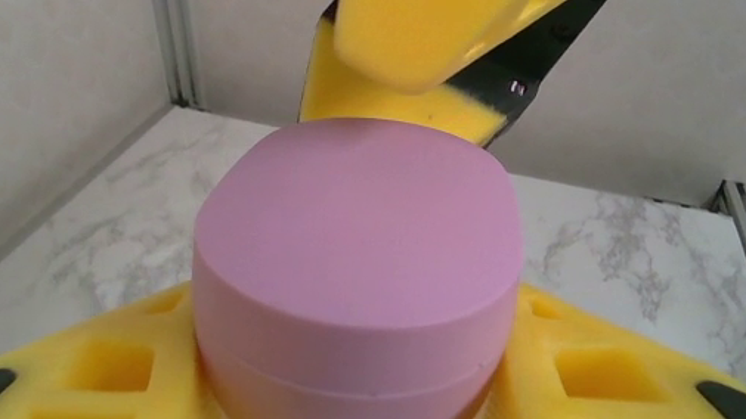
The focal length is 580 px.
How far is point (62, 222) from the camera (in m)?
0.607
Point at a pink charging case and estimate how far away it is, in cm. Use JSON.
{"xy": [359, 242], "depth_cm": 6.2}
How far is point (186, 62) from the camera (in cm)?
82.5
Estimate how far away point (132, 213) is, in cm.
62.0
